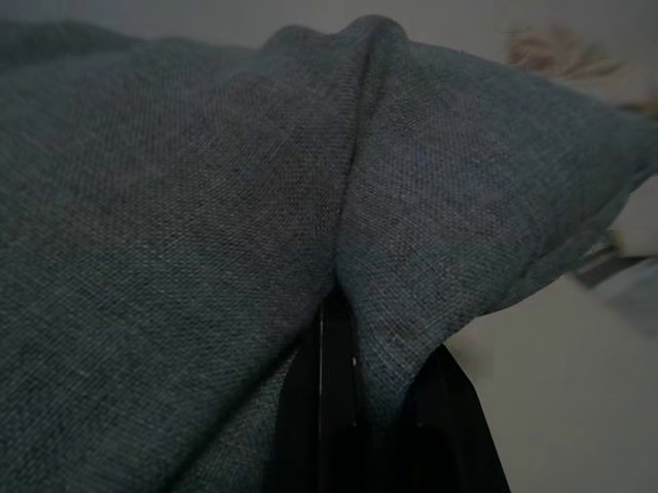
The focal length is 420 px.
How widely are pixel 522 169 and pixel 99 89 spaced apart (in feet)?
0.325

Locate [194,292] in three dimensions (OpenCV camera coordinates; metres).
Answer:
(-0.024, 0.009, 0.076)

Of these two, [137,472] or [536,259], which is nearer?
[137,472]

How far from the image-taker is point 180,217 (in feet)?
0.264

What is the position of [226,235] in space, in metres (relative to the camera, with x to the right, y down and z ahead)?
(-0.020, -0.001, 0.082)

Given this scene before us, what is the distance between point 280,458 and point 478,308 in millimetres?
43

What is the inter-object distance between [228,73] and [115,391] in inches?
3.17

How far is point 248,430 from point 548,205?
0.078 metres

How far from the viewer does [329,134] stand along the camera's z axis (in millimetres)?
103

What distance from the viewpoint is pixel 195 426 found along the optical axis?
7.1cm

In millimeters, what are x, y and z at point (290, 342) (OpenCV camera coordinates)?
(-8, 21, 86)

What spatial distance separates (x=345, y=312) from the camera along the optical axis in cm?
8.8

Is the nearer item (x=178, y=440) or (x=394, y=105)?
(x=178, y=440)

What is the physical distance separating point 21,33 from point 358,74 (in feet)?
0.363

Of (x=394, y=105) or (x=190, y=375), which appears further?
(x=394, y=105)

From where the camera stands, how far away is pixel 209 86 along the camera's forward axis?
0.336 feet

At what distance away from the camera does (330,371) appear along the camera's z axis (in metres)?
0.072

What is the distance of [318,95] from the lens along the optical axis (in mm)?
109

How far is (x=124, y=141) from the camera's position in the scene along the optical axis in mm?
88

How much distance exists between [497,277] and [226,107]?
0.231 ft

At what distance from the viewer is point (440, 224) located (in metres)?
0.084
